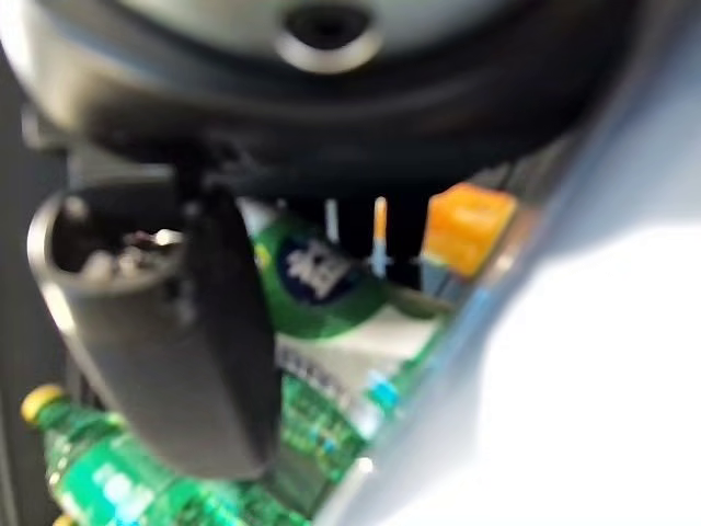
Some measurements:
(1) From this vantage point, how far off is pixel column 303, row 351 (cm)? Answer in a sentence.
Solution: From the viewpoint of this photo, pixel column 303, row 351 is 8.9 centimeters away.
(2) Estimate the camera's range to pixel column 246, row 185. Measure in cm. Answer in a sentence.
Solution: In camera coordinates, pixel column 246, row 185 has a depth of 6.9 centimeters.
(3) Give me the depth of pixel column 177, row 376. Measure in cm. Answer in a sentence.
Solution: The camera is separated from pixel column 177, row 376 by 5.8 centimeters.
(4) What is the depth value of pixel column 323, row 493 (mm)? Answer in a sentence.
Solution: From the viewpoint of this photo, pixel column 323, row 493 is 89 millimeters away.
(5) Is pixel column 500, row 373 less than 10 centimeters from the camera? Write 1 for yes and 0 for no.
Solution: 1
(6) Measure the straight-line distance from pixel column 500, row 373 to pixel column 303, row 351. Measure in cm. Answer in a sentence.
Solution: The 3D distance between pixel column 500, row 373 and pixel column 303, row 351 comes to 4.8 centimeters.
